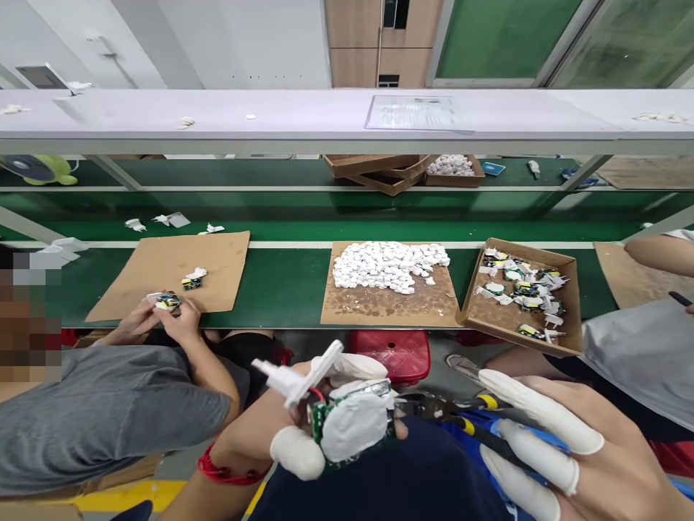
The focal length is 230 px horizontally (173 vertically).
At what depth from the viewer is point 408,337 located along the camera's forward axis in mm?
845

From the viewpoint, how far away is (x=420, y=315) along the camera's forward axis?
61.5cm

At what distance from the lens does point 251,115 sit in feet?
1.64

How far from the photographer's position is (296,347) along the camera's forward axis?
4.278ft

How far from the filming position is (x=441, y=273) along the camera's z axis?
27.61 inches

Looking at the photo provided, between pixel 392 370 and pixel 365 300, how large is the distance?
1.333 ft

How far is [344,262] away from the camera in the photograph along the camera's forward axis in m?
0.69

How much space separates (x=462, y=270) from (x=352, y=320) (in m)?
0.40

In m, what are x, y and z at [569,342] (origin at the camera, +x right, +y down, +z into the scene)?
(0.539, 0.262, 0.522)

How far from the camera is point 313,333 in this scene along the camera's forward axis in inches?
51.21

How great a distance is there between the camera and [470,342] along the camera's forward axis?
1.17 m

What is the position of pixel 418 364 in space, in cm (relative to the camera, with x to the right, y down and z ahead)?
(25.6, 49.0, 79.8)

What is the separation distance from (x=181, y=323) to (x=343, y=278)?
414 mm

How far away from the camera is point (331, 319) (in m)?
0.62

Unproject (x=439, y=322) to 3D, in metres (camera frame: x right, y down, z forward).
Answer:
(0.251, 0.224, 0.603)

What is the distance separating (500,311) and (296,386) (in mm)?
667

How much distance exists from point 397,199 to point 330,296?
77.1cm

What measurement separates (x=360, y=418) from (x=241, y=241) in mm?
795
